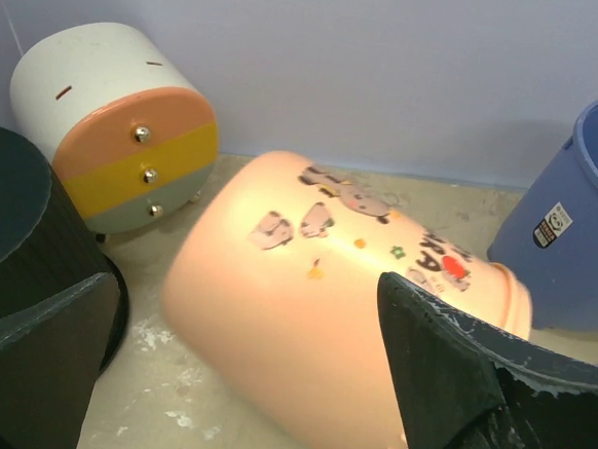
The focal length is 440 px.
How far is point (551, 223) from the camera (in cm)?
54.4
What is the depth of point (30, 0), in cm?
61.3
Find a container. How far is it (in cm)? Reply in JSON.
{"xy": [112, 113], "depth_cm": 48.8}
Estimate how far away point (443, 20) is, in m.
0.599
